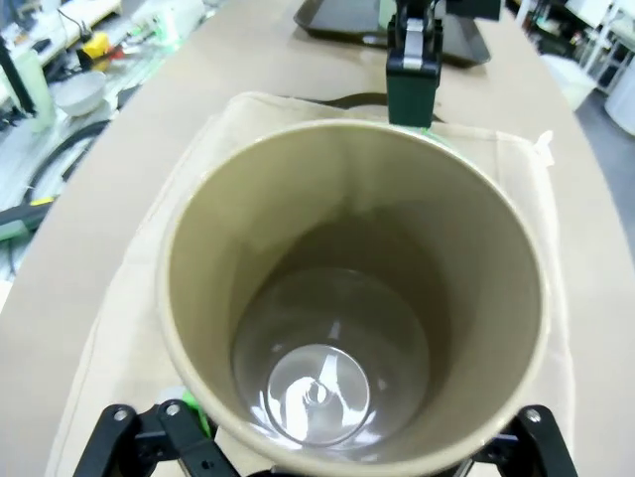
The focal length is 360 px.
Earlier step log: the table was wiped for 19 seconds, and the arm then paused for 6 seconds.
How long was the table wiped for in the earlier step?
19 seconds
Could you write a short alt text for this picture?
A robot's wrist camera looks down into a large tan container resting on a pale cloth on a table.
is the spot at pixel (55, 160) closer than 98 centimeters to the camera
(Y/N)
Y
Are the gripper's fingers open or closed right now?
The gripper's fingers look open, spread apart at the bottom of the view.
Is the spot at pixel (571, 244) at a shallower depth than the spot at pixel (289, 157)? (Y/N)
N
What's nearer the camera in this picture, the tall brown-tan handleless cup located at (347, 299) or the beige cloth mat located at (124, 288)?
the tall brown-tan handleless cup
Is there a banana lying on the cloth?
No, there isn't.
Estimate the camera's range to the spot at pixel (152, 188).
29.0 centimeters
